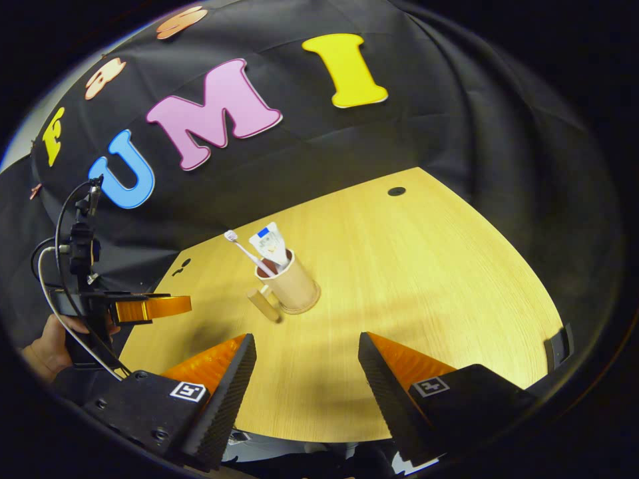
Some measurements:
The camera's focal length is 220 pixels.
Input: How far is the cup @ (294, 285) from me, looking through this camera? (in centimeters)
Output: 32.8
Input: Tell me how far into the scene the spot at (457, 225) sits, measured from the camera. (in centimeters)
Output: 35.5
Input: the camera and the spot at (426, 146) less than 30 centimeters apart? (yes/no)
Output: No
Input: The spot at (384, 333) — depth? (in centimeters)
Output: 25.1
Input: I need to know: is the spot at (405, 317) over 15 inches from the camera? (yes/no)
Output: No
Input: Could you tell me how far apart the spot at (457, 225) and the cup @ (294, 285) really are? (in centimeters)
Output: 33.2
